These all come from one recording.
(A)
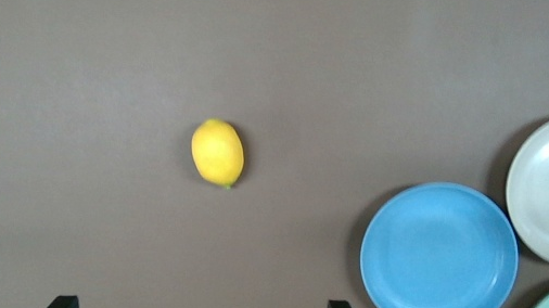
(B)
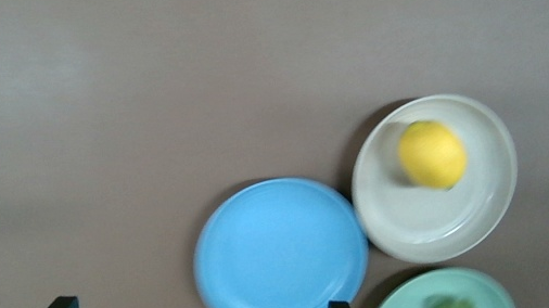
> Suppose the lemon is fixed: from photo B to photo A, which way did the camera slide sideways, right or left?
right
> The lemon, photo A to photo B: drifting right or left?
right
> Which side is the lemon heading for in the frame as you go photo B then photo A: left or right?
left
